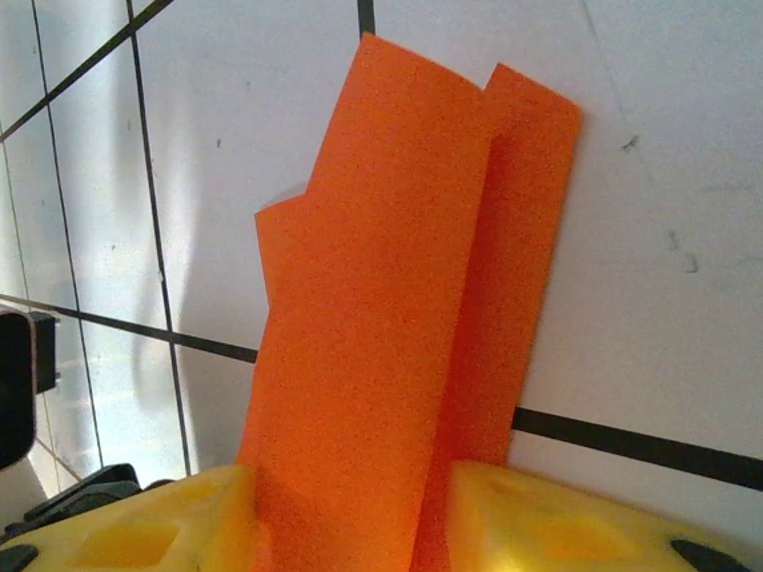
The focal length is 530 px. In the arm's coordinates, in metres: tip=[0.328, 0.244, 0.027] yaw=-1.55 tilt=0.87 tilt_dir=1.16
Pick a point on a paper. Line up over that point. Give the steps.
Paper: pixel (390, 305)
Going straight down, the gripper lands at: (348, 490)
Gap right in the image ~ 0.010 m
Gap up in the image ~ 0.034 m
Image right, in the arm's axes = (cos(yaw), sin(yaw)) = (cos(-1.55), sin(-1.55)) = (0.021, -1.000)
Image up, in the arm's axes = (-sin(yaw), cos(yaw)) = (1.000, 0.021)
Move = gap right * image right + gap up * image up = 0.010 * (0.021, -1.000) + 0.034 * (1.000, 0.021) = (0.034, -0.009) m
New position = tip + move = (0.328, 0.244) + (0.034, -0.009) = (0.362, 0.235) m
Length of the move = sqrt(0.034**2 + (-0.009)**2) = 0.035 m
Lined up before moving (within 0.02 m)? 0.035 >= 0.02, so no
